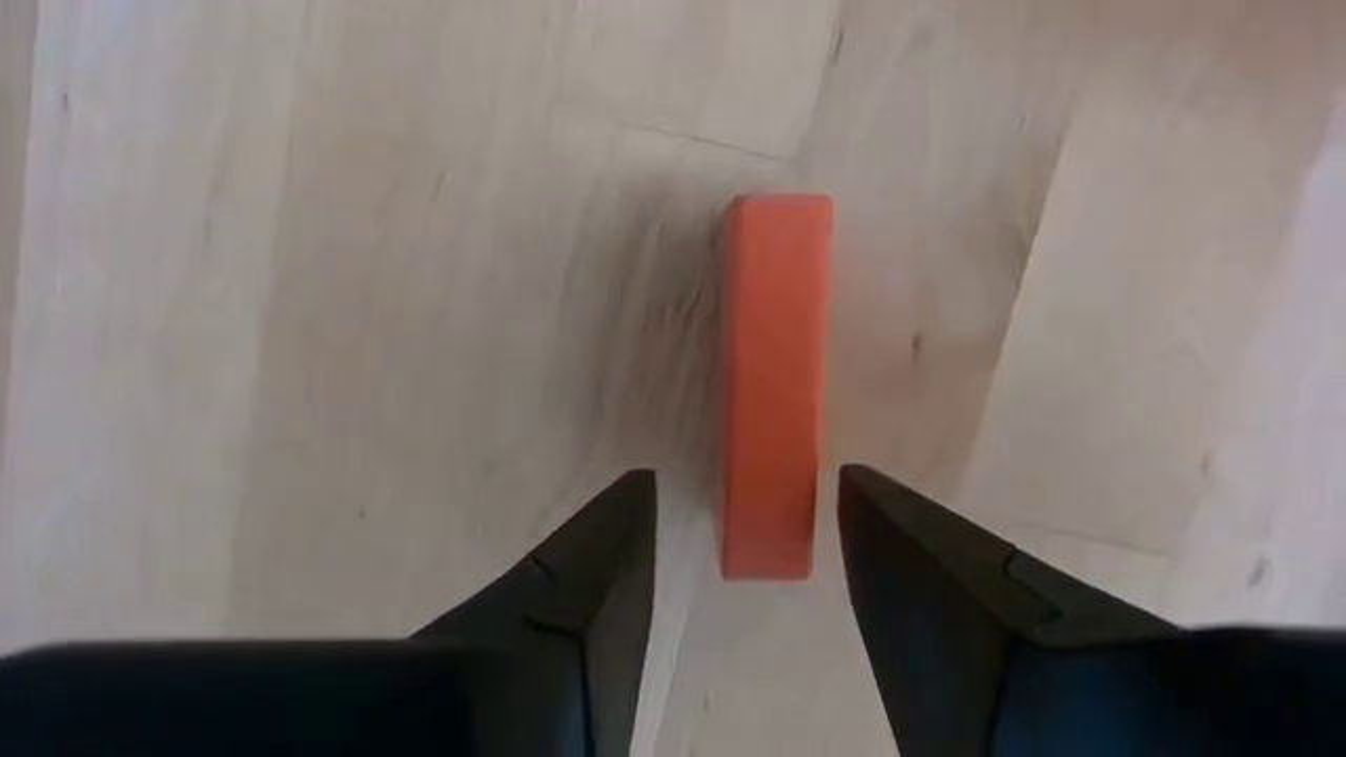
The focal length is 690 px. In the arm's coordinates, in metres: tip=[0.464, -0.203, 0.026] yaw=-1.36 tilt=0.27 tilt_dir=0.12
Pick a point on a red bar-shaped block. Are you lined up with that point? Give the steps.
Red bar-shaped block: pixel (777, 360)
Going straight down, the gripper lands at: (741, 496)
Error right in the picture: about 0.006 m
Error up in the picture: about 0.021 m
Picture right, in the arm's axes = (cos(yaw), sin(yaw)) = (cos(-1.36), sin(-1.36)) = (0.209, -0.978)
Picture up, in the arm's axes = (-sin(yaw), cos(yaw)) = (0.978, 0.209)
Move = error right * picture right + error up * picture up = 0.006 * (0.209, -0.978) + 0.021 * (0.978, 0.209) = (0.022, -0.001) m
New position = tip + move = (0.464, -0.203) + (0.022, -0.001) = (0.486, -0.204) m
Length of the move = sqrt(0.022^2 + (-0.001)^2) = 0.022 m
Lined up (within 0.02 m)? 0.022 >= 0.02, so no
